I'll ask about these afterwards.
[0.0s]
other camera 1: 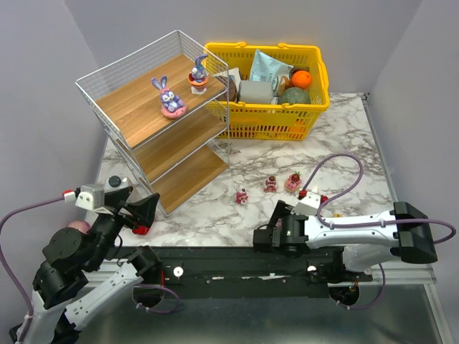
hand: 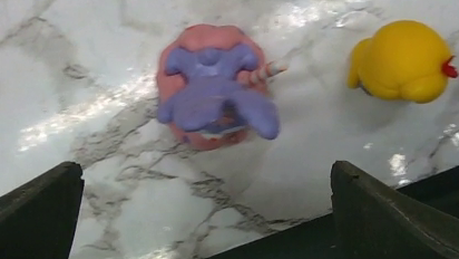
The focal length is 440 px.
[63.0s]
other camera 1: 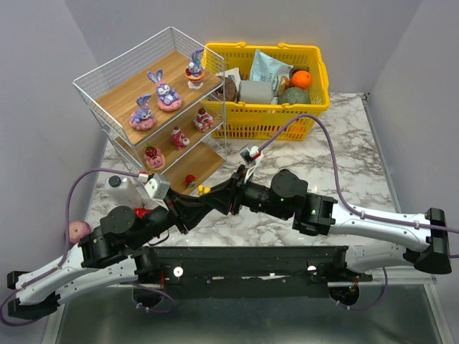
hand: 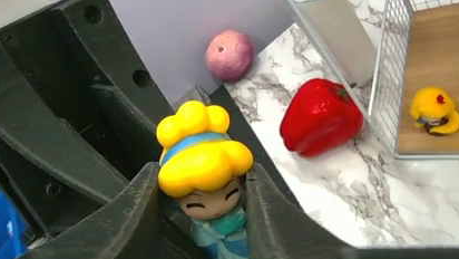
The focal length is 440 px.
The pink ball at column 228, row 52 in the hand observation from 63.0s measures 7.6 cm across.
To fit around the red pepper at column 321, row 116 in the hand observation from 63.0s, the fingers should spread 9.0 cm.
